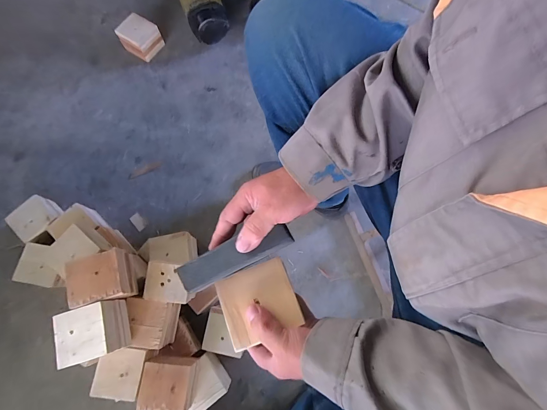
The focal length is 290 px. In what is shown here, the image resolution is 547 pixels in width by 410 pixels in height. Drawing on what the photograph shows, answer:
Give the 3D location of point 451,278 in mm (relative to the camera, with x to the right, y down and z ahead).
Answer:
(142, 58, 226)

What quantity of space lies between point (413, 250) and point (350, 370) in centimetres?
14.7

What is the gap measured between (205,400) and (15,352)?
0.51 meters

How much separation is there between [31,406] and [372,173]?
95.5cm

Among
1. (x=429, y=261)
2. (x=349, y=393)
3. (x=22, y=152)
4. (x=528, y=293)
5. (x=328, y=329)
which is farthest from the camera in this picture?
(x=22, y=152)

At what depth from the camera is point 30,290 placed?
0.78 m

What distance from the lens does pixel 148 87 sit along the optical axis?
91.9 centimetres

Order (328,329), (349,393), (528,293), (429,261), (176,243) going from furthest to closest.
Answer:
(176,243) > (328,329) > (349,393) > (429,261) > (528,293)

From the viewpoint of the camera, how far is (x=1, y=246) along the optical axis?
2.617ft

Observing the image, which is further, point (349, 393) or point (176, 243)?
point (176, 243)

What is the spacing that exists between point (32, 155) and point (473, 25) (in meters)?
1.07

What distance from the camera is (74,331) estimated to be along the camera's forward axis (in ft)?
1.76

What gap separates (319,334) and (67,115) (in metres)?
0.95

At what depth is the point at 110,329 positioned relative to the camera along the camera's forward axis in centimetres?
57.8

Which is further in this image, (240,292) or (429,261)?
(240,292)

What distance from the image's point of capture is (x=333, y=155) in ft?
1.11

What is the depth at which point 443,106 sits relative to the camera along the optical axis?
20.7cm

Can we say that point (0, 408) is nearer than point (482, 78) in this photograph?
No

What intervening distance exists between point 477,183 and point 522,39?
94 millimetres

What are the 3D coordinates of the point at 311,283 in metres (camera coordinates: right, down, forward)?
(0.099, 0.205, 0.755)

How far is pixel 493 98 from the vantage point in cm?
18.7

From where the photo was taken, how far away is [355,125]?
33.6 cm

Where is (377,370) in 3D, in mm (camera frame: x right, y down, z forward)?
(109, 173, 299)
